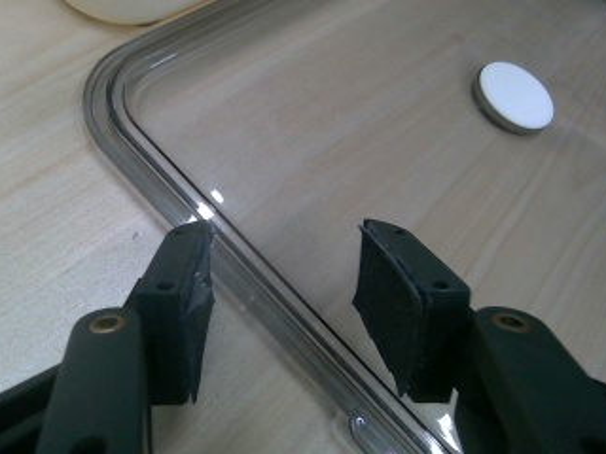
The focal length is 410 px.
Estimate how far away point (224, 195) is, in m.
0.128
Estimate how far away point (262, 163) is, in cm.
13.6
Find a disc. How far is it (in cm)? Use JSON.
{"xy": [514, 95], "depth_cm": 17.6}
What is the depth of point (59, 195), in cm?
11.5
